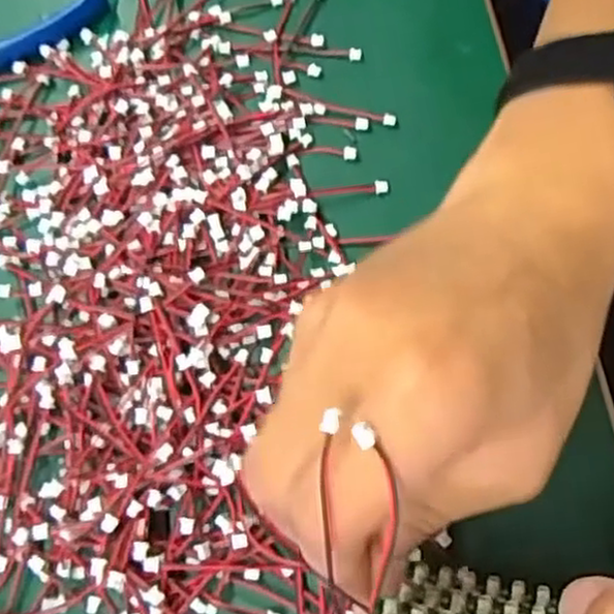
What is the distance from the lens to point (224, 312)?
10.85 inches

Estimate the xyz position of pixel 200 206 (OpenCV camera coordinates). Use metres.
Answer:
(-0.037, -0.037, 0.284)

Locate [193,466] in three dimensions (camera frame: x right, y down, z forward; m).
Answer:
(-0.035, 0.052, 0.258)

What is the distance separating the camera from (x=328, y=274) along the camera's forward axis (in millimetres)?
280

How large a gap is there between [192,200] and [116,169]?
0.113 feet

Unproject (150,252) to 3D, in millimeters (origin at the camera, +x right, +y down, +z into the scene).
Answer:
(-54, -20, 285)

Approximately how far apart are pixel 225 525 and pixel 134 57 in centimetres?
18.7

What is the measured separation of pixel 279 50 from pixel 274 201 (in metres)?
0.072

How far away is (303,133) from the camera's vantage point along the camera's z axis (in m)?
0.300

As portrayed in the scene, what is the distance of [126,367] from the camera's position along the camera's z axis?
273 mm

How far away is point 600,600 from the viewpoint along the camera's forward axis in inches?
6.63

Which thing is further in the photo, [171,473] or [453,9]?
[453,9]

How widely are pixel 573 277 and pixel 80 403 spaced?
17.2 cm

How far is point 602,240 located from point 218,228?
0.141m

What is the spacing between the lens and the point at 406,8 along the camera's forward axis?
31.7cm

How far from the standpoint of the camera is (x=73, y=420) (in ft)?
0.890

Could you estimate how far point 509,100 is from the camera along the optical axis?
23.5 centimetres

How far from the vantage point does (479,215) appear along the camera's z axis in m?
0.200
